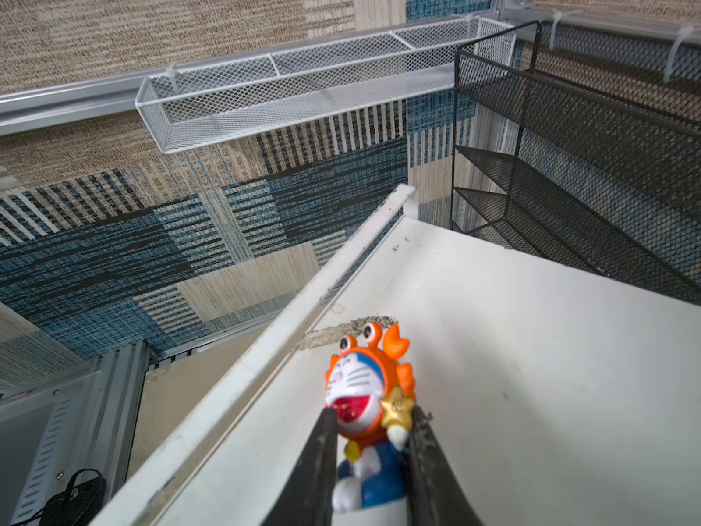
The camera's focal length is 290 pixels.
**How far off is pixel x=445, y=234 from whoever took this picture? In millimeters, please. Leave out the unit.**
187

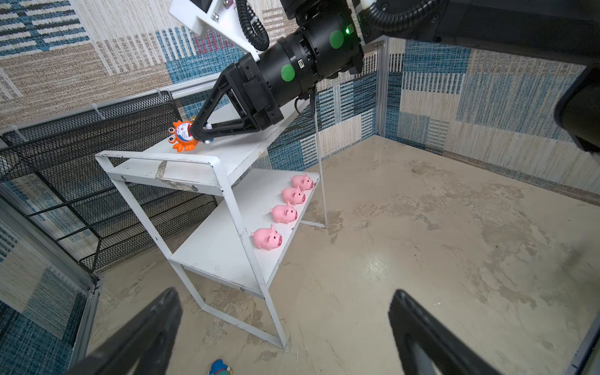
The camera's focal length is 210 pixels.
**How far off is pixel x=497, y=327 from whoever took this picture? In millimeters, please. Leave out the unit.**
347

